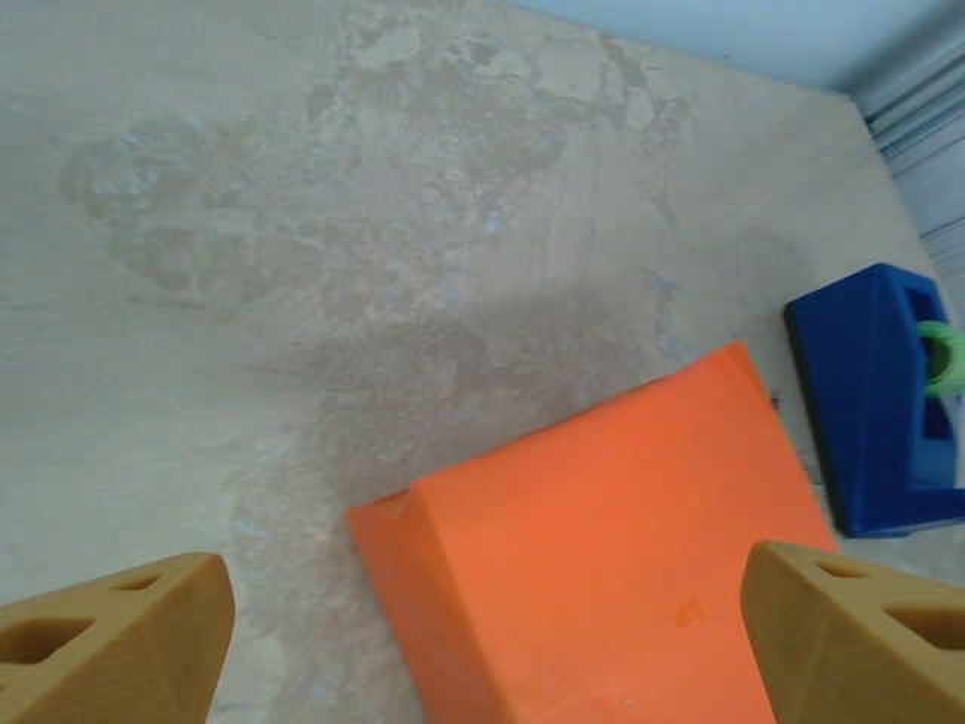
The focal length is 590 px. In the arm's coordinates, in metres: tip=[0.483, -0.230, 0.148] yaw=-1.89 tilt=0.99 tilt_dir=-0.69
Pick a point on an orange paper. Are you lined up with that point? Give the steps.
Orange paper: pixel (558, 573)
Spot straight below the gripper: (296, 602)
Gap right in the picture ~ 0.055 m
Gap up in the picture ~ 0.007 m
Picture right, in the arm's axes = (cos(yaw), sin(yaw)) = (cos(-1.89), sin(-1.89)) = (-0.314, -0.949)
Picture up, in the arm's axes = (-sin(yaw), cos(yaw)) = (0.949, -0.314)
Move = gap right * picture right + gap up * picture up = 0.055 * (-0.314, -0.949) + 0.007 * (0.949, -0.314) = (-0.011, -0.054) m
New position = tip + move = (0.483, -0.230) + (-0.011, -0.054) = (0.472, -0.284) m
Length of the move = sqrt((-0.011)**2 + (-0.054)**2) = 0.055 m
Lined up (within 0.02 m)? 0.055 >= 0.02, so no
